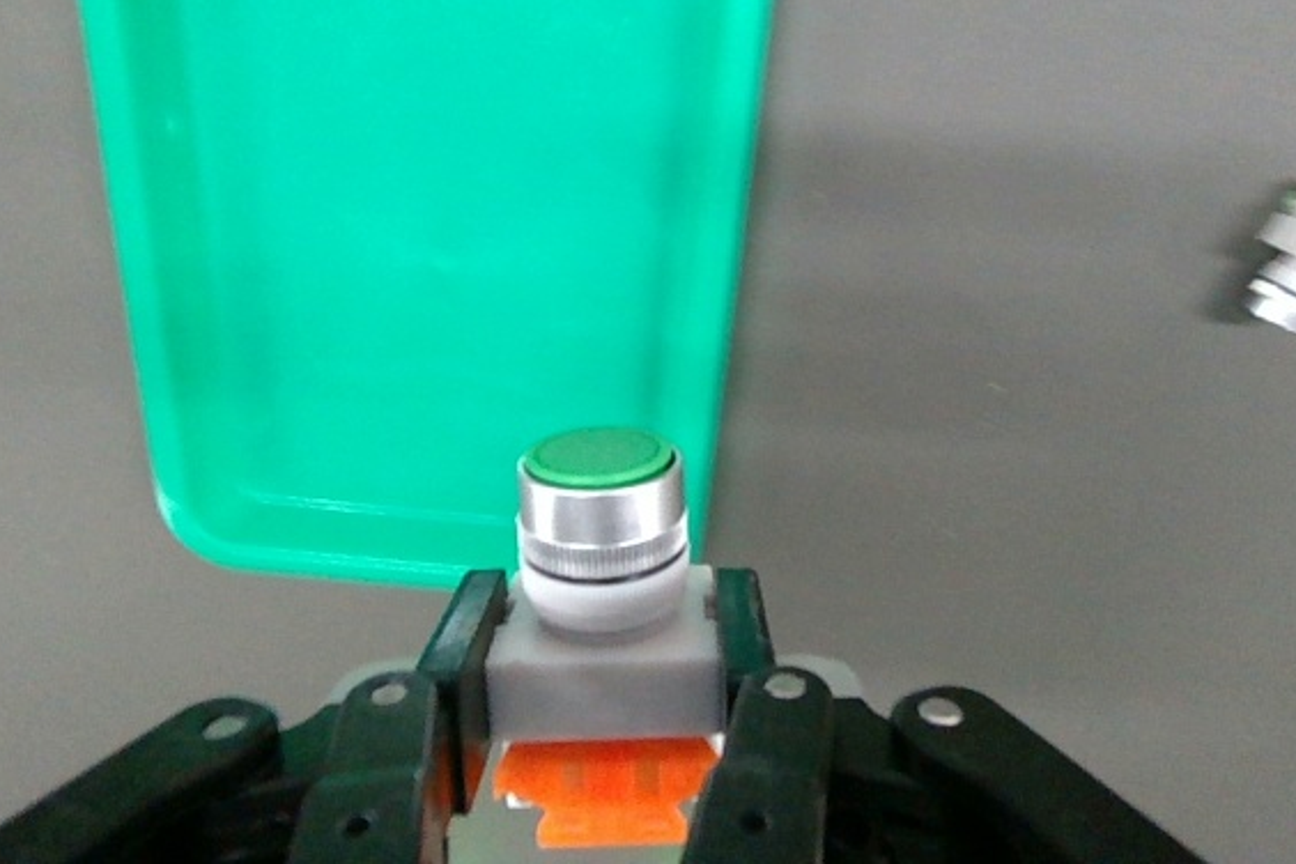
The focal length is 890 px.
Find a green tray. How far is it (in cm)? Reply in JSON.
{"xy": [428, 106], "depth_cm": 38.4}
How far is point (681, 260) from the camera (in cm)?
39.5
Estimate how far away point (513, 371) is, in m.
0.43
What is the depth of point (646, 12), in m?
0.37
